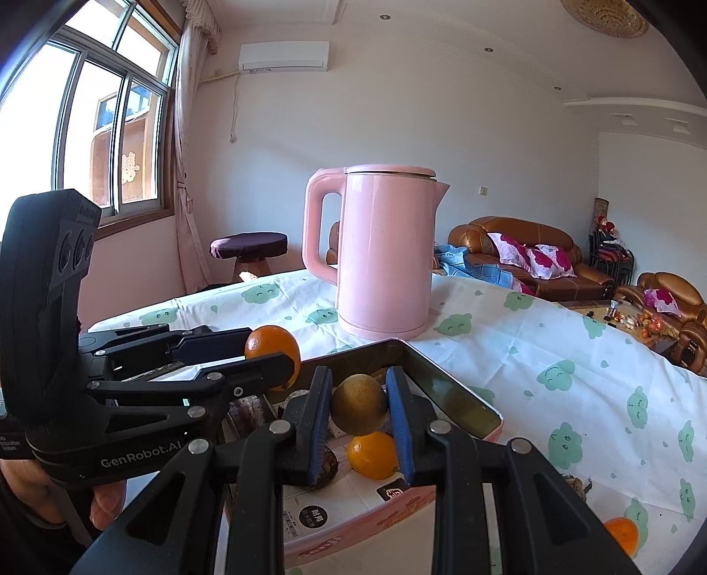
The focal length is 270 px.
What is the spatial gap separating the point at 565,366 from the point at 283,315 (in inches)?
16.69

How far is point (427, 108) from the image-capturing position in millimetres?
2090

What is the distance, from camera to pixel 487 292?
0.402 m

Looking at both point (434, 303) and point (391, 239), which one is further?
point (434, 303)

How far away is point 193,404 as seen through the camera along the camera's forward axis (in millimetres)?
89

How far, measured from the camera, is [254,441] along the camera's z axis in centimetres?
6.9

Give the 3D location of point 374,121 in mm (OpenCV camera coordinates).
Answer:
(166, -1685, 2085)

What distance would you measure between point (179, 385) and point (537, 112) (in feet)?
13.154

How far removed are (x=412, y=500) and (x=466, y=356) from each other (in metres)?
0.231

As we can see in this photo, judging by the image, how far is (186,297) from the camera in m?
0.398

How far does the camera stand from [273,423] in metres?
0.079

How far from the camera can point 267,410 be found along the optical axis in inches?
7.58

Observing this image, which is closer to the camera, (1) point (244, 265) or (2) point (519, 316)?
(2) point (519, 316)

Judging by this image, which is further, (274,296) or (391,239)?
(274,296)

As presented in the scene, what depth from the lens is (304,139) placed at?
2051 millimetres

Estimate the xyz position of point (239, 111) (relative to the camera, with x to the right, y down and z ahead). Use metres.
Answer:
(-1.044, -1.724, 1.799)

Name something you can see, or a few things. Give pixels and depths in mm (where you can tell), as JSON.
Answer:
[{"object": "small orange", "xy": [621, 534]}, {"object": "dark fruit", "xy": [574, 484]}, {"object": "tray", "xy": [459, 398], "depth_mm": 214}, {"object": "brownish-yellow round fruit", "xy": [359, 404], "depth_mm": 105}]

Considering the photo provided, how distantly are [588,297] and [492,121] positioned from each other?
215.7 centimetres
